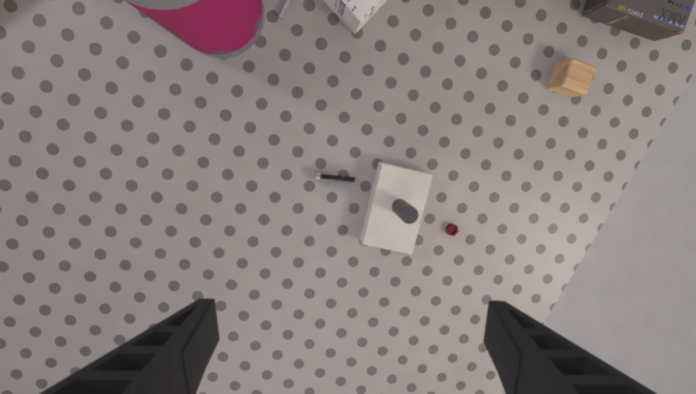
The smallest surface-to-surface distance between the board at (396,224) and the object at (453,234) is 28 millimetres.
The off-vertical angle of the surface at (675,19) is 90°.
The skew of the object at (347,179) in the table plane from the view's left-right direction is 6°.
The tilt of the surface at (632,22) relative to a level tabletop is 90°.
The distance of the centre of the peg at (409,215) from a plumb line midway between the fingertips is 62 millimetres.
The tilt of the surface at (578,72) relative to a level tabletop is 0°.
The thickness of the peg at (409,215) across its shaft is 13 millimetres.
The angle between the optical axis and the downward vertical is 11°.
